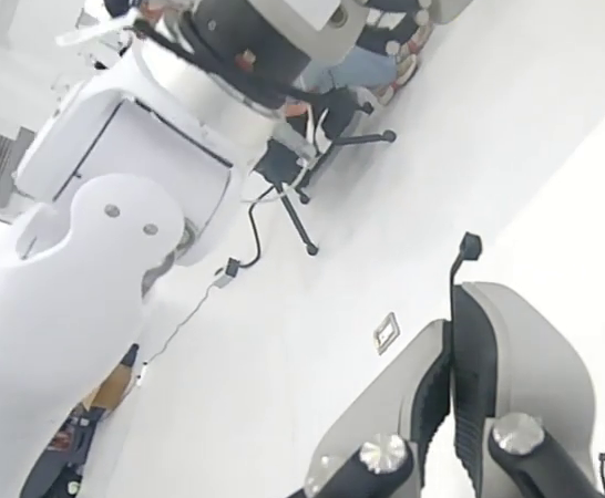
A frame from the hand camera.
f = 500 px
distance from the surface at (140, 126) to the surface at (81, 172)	39 mm.
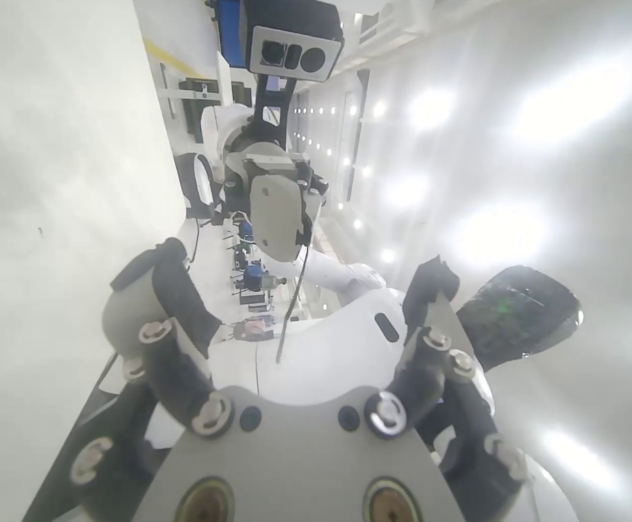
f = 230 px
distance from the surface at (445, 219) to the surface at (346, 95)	4370 mm.
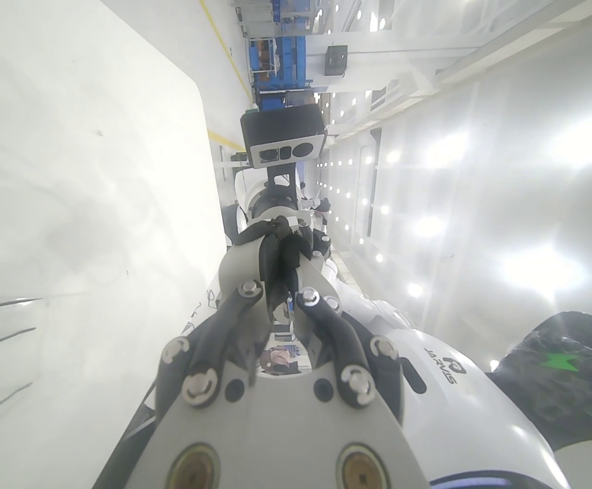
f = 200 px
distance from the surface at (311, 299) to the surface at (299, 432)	46 mm.
